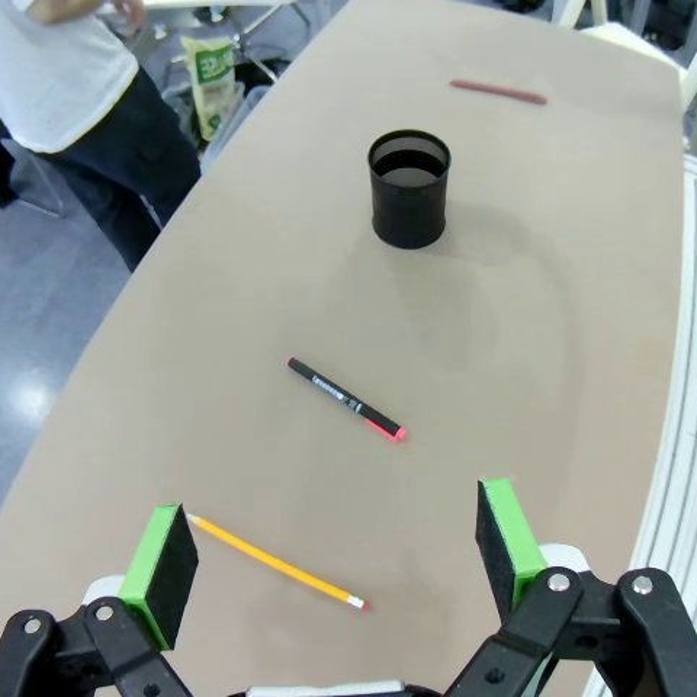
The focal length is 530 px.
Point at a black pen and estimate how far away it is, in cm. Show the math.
Location: (376, 420)
Edges: (288, 360), (404, 438)
Apparent size = √((404 - 288)² + (438 - 360)²) = 140 px
Real size ≈ 13.6 cm
Distance from the camera = focal length × real size / apparent size = 530 × 13.6 / 140 = 51.5 cm
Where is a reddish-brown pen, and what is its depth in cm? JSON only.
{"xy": [519, 95], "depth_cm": 65.0}
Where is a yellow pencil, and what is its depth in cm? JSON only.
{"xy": [357, 601], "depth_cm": 41.2}
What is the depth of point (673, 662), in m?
0.065
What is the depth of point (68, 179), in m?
1.189
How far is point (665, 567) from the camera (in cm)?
49.9
